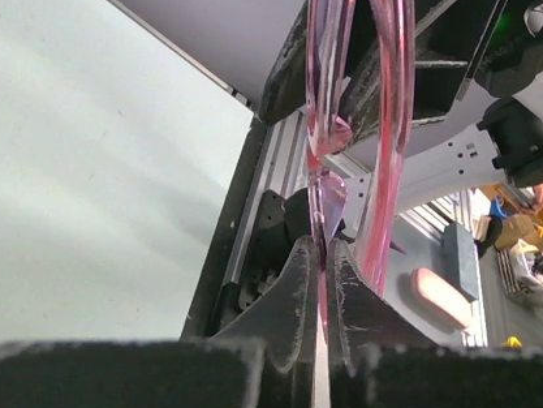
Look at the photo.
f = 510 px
[request] So how far away from us is pixel (530, 310) in this picture in m? Roughly is fine.
[reply] About 3.18 m
[request] So how far away from us is pixel (531, 334) in this picture in m? Roughly is fine.
[reply] About 3.04 m
[request] So how far away from us is pixel (47, 230) in this picture in m? Roughly is fine.
[reply] About 0.54 m
[request] So how far away from us is pixel (389, 372) in this picture in m? Roughly is fine.
[reply] About 0.03 m
[request] So how far away from us is pixel (285, 244) in this picture in m? Roughly is fine.
[reply] About 0.66 m
[request] So how far away from us is pixel (491, 356) in this picture in m? Roughly is fine.
[reply] About 0.03 m
[request] Along the viewing direction, how far away is pixel (488, 295) in m? Roughly is fine.
[reply] About 2.88 m
